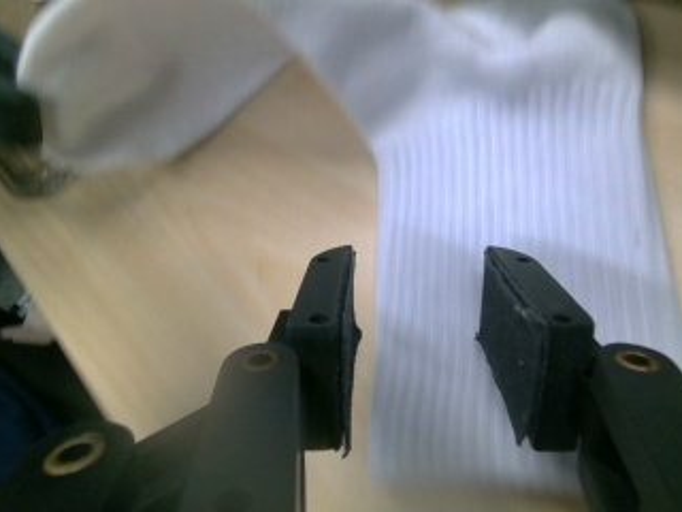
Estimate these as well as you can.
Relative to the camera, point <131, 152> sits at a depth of 0.183 m.
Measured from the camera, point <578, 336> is 0.065 m away.
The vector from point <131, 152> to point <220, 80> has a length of 0.044 m.
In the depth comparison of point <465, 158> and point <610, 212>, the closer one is point <610, 212>.
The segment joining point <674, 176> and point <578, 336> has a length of 0.069 m.
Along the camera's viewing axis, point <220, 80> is 0.177 m out.
